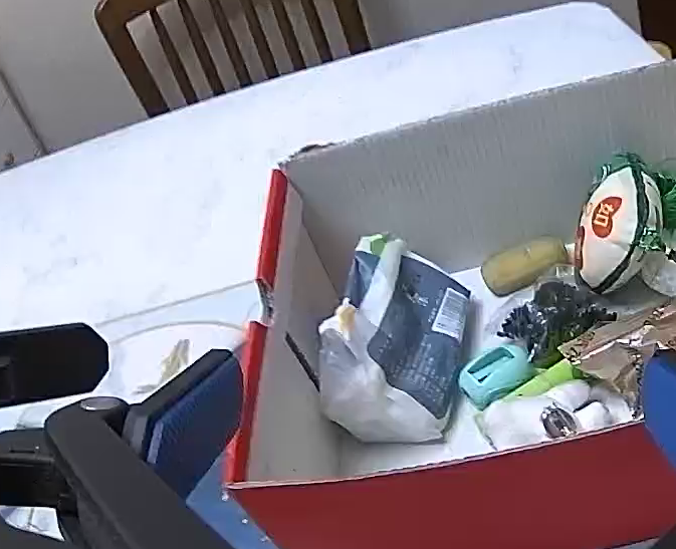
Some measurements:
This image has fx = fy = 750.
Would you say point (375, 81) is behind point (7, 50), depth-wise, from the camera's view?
No

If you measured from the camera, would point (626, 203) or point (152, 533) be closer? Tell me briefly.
The closer one is point (152, 533).

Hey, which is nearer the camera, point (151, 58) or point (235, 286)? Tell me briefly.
Point (235, 286), it seems.

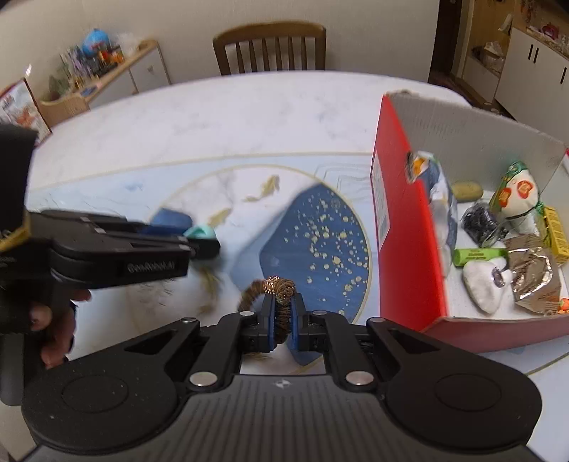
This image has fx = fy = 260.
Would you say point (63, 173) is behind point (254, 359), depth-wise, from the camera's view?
Yes

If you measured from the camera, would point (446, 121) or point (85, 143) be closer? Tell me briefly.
The closer one is point (446, 121).

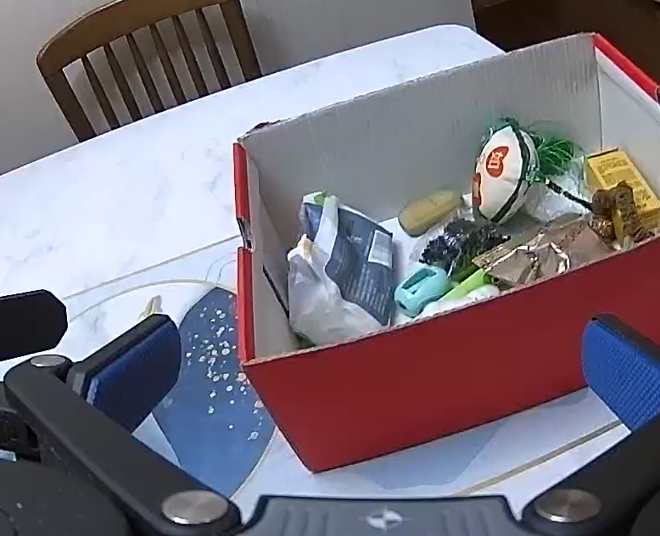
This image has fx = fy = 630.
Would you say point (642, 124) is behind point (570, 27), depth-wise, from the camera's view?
No

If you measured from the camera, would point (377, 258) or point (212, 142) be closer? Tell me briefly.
The closer one is point (377, 258).

